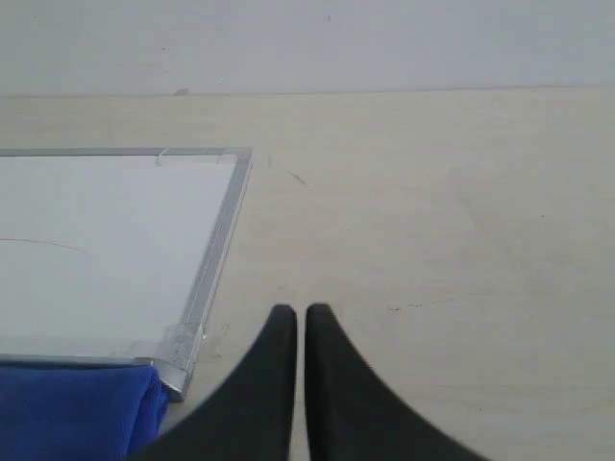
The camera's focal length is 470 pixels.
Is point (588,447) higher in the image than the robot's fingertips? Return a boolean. false
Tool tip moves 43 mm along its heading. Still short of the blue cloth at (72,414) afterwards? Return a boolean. true
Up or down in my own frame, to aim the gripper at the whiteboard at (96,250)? down
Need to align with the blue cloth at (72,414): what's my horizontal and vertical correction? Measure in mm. 117 mm left and 110 mm down
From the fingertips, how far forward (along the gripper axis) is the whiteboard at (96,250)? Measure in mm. about 278 mm
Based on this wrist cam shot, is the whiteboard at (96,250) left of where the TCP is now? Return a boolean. true
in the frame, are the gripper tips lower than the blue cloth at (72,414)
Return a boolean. false
